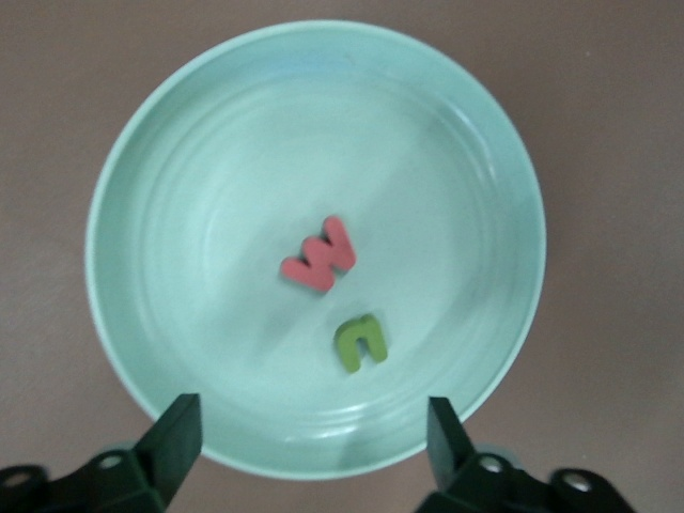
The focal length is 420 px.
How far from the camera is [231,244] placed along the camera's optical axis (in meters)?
0.185

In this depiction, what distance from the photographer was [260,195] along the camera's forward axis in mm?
184

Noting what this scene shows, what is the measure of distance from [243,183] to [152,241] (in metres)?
0.045

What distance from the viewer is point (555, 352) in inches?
9.24

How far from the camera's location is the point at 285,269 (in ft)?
0.618

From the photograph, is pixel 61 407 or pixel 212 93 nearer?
pixel 212 93

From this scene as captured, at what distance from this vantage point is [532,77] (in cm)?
20.2

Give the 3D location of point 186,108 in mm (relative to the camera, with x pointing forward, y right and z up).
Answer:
(162, -62, 59)

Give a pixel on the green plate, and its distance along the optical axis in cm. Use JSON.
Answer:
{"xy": [128, 159], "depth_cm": 15.7}

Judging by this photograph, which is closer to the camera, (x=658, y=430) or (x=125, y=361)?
(x=125, y=361)

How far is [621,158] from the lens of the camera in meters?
0.220

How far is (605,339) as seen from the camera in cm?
24.0

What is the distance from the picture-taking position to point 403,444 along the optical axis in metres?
0.207

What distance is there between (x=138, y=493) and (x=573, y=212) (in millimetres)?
226

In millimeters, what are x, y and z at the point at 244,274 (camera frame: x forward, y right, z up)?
(188, -46, -7)

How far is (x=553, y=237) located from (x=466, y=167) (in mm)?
68

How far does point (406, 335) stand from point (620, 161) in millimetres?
148
